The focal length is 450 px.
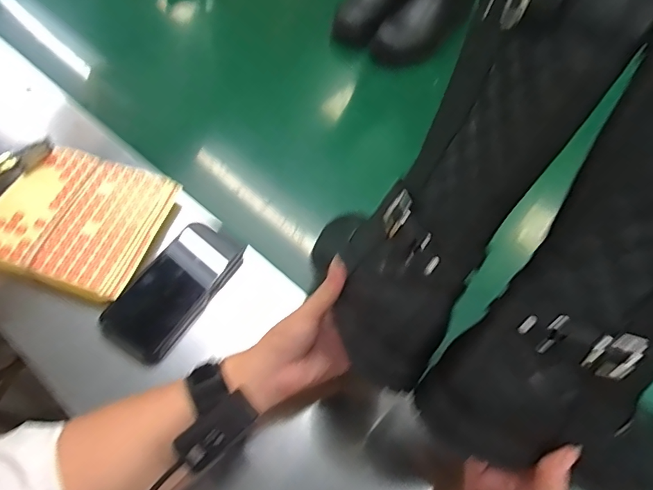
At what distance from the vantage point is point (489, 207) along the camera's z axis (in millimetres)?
301

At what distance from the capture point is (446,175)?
336mm

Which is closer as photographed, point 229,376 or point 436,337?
point 436,337

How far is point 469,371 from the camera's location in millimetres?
324

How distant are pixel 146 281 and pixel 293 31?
1637mm

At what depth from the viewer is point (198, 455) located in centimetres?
35.1

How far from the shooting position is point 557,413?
1.037ft

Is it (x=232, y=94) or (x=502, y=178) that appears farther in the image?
(x=232, y=94)

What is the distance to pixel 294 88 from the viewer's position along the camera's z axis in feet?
6.56

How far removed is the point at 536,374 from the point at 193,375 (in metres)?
0.28

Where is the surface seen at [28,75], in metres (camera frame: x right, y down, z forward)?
(-0.913, -0.521, 1.362)

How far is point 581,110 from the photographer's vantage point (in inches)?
10.47

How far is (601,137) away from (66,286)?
1.607 feet

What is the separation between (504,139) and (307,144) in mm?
1890

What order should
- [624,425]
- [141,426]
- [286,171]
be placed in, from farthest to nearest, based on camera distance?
[286,171] > [141,426] > [624,425]

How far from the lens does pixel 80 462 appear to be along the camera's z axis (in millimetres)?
353

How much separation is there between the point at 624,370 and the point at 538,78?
0.19 m

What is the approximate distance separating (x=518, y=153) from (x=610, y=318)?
121 millimetres

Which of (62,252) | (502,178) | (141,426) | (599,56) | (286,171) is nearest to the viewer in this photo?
(599,56)

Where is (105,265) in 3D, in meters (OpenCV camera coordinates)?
(-0.242, 0.022, 0.489)

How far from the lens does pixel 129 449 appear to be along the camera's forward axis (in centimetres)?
36.3

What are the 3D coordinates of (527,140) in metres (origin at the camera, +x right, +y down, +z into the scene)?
(0.122, -0.064, 0.281)
